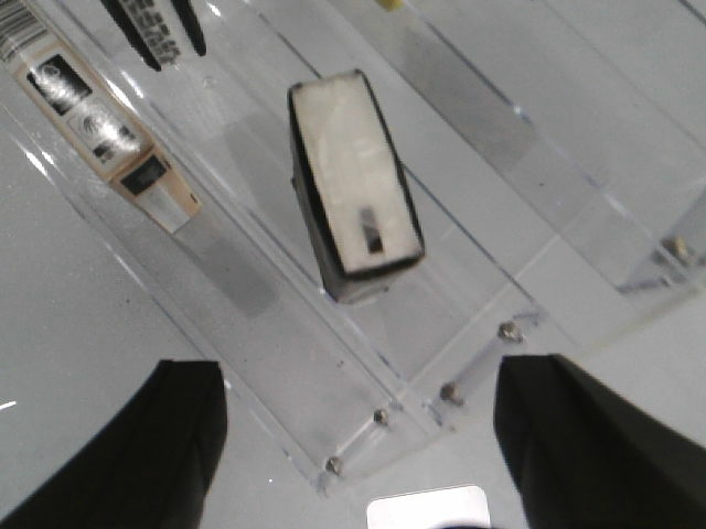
> What's the camera depth reading for pixel (x=560, y=146)? Reply in plain English.
Close to 311 mm.
> How far away from the viewer does pixel (x=303, y=136) sit? Reply in plain English.
It's roughly 143 mm from the lens.
> Please verify whether the lens is less than 140 mm from pixel (x=682, y=106). Reply YES or NO.
NO
